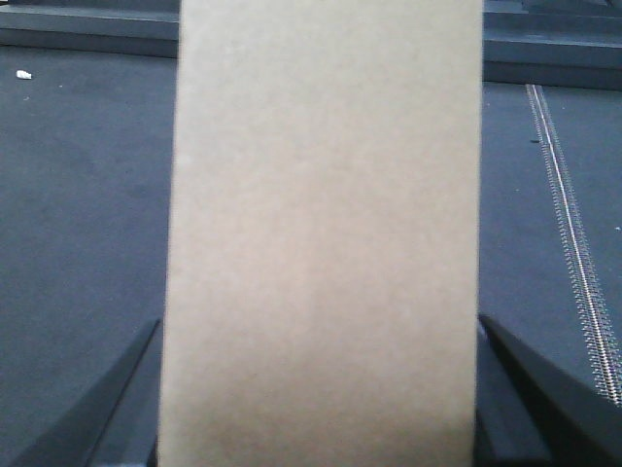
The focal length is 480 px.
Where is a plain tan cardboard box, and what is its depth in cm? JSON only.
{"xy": [321, 345], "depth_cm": 8.0}
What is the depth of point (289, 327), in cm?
8.0
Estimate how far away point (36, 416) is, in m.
0.418
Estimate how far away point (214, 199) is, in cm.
8.2
